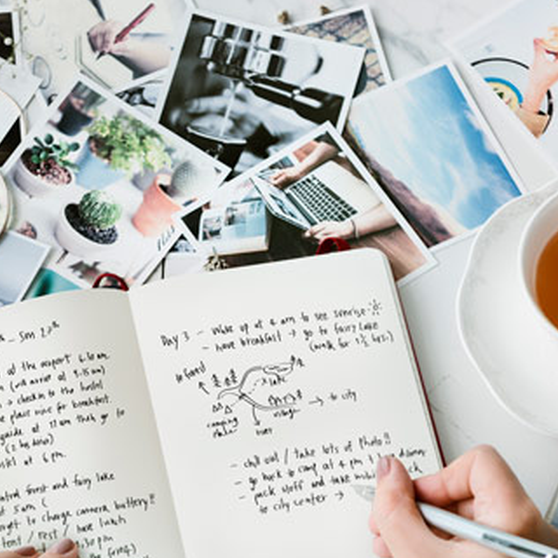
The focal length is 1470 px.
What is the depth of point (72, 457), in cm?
69.1
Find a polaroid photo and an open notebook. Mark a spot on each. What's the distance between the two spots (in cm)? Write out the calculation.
Polaroid photo: pixel (304, 211), depth ≈ 75.2 cm
Open notebook: pixel (170, 466), depth ≈ 69.8 cm
Gap across the image ≈ 14.5 cm
Depth gap = 75.2 - 69.8 = 5.4 cm
Straight-line distance = sqrt(gap across the image^2 + depth gap^2) = sqrt(14.5^2 + 5.4^2) = 15.5 cm
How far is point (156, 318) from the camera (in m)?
0.710
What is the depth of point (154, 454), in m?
0.697
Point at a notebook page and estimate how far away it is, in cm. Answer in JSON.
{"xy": [285, 454], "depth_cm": 70.0}
